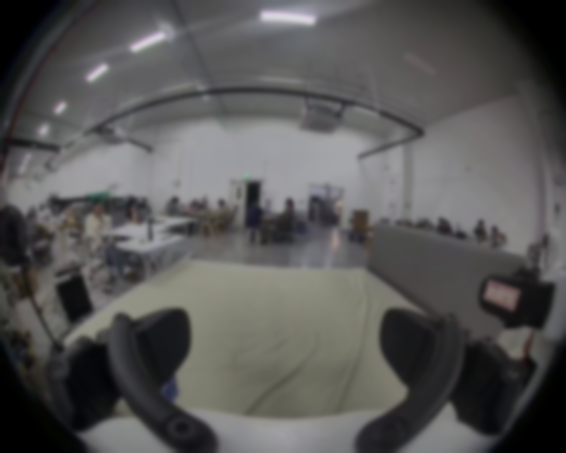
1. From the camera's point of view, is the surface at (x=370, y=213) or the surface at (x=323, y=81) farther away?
the surface at (x=370, y=213)
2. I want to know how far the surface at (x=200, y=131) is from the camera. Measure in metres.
6.50 m
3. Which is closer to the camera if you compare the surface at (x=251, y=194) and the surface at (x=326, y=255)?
the surface at (x=326, y=255)
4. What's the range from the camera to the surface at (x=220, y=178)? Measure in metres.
6.91 m
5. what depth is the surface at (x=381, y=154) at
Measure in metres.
7.18 m
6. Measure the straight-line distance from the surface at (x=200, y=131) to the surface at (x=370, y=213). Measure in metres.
9.13 m
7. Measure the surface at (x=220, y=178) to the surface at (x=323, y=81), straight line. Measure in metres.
5.59 m
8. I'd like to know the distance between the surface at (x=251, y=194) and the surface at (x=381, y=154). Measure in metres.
6.83 m
